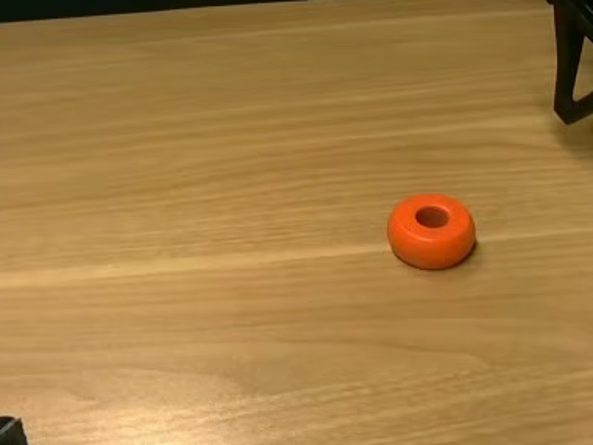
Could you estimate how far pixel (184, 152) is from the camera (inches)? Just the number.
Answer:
15.5
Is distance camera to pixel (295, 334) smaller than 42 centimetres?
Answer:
yes
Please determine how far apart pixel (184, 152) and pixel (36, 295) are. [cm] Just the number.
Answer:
13.5
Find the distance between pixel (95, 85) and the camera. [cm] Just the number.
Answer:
47.2
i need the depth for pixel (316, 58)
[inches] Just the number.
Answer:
19.2
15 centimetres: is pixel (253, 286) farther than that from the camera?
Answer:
yes
